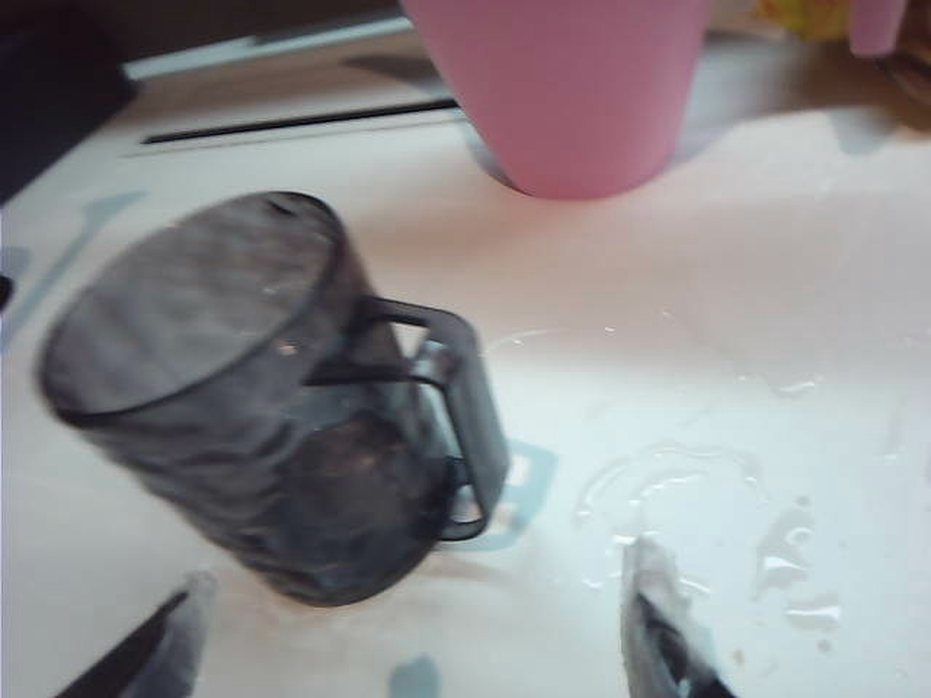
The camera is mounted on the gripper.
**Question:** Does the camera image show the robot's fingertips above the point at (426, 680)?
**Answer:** yes

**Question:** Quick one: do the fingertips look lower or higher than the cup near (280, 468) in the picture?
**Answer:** lower

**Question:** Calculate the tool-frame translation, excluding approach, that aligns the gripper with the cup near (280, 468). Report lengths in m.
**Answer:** 0.037 m to the left / 0.022 m down

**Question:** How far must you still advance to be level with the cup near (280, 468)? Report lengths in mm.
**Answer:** 52 mm

